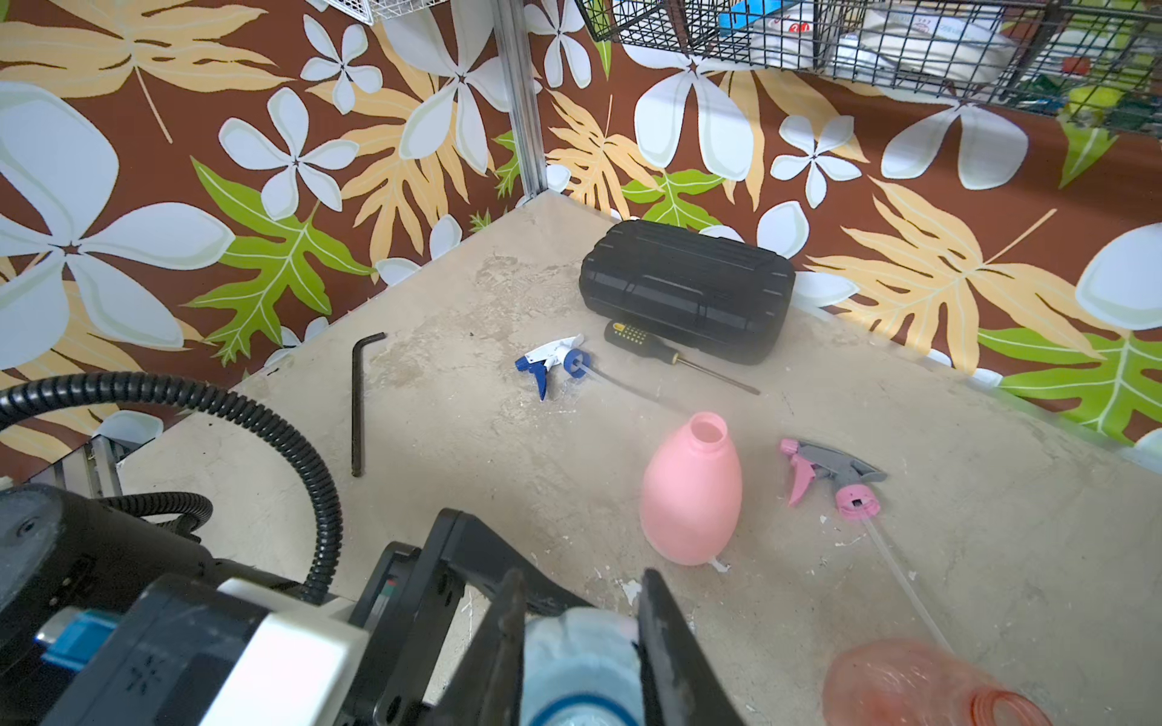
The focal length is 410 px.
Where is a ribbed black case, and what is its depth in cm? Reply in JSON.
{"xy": [686, 289], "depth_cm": 47.6}
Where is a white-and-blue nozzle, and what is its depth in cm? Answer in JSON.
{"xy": [552, 362], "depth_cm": 49.9}
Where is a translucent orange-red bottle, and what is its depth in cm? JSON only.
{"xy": [911, 685], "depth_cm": 23.1}
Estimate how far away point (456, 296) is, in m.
0.610
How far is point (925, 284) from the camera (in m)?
0.456
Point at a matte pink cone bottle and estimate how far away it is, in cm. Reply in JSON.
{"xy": [692, 497], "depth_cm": 29.2}
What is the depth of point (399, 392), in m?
0.506
